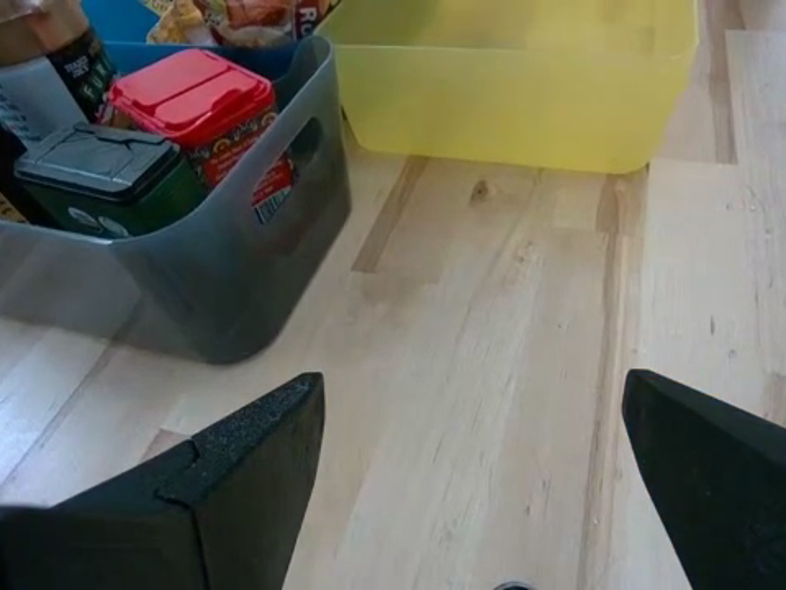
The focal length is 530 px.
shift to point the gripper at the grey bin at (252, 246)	8 centimetres to the left, 1 centimetre up
